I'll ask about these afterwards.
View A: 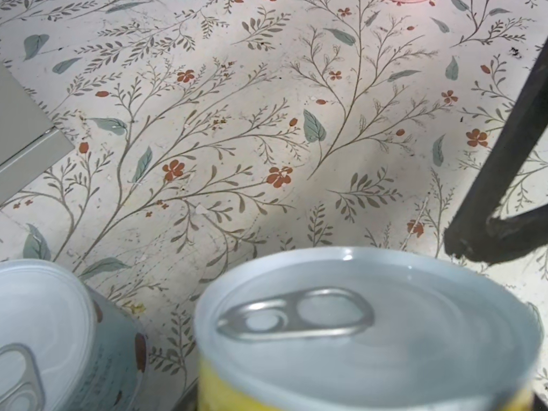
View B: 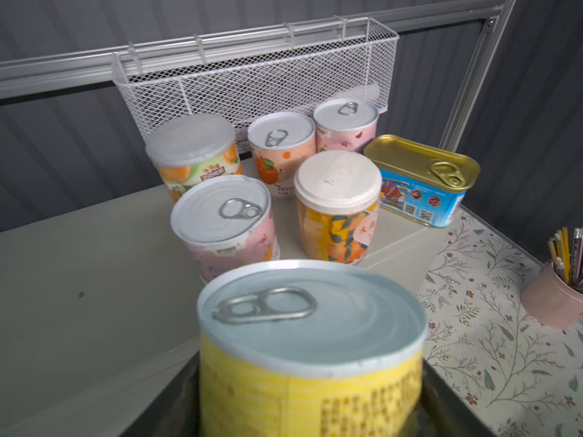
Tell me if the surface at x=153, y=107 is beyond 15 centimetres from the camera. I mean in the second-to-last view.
yes

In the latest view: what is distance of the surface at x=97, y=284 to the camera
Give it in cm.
22.9

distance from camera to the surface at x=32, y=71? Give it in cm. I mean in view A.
34.5

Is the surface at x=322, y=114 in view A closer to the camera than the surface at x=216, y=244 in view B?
no

